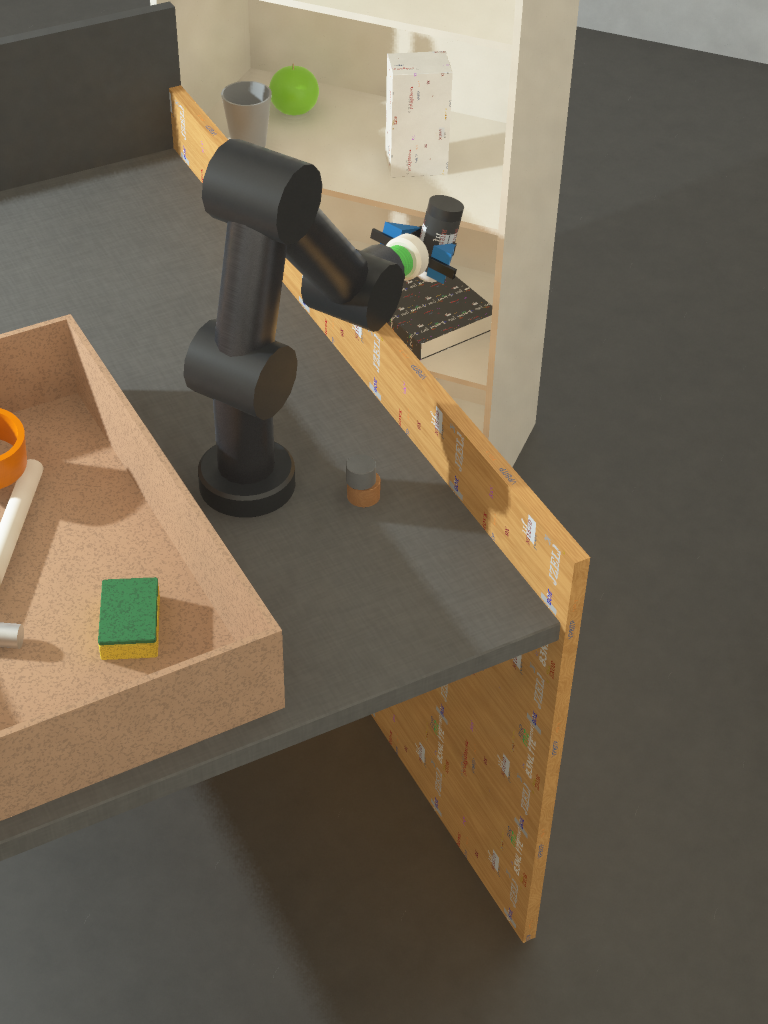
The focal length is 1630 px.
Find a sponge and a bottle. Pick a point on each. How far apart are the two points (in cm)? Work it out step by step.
Sponge: at (129, 618), depth ~ 176.9 cm
Bottle: at (440, 224), depth ~ 214.9 cm
Gap in the image plane ~ 60.6 cm
Depth gap = 214.9 - 176.9 = 38.0 cm
Straight-line distance = sqrt(gap in the image plane**2 + depth gap**2) = sqrt(60.6**2 + 38.0**2) = 71.5 cm
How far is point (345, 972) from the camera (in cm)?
221.3
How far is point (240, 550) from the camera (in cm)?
189.6
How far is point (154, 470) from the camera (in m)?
1.866
